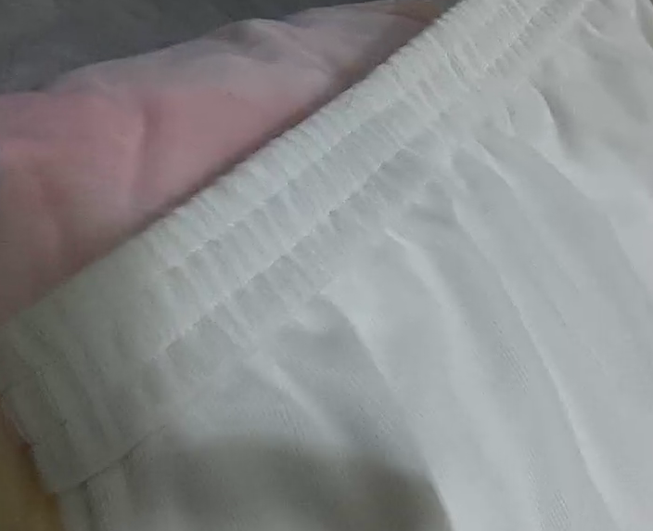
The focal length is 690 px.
The point at (245, 432) sits 17.5 cm from the camera.
From the viewpoint of this photo, the point at (4, 440) is 15.7 cm away.
Of the point at (463, 189) and the point at (85, 478), the one in front from the camera's view is the point at (85, 478).
The point at (1, 210) sits 18.7 cm from the camera.
In the real scene, the point at (1, 210) and the point at (314, 466) are separated by 11.6 cm, point to point.
Looking through the camera, the point at (35, 45) is about 88.3 cm away.
From the lens, the point at (314, 466) is about 17.9 cm away.
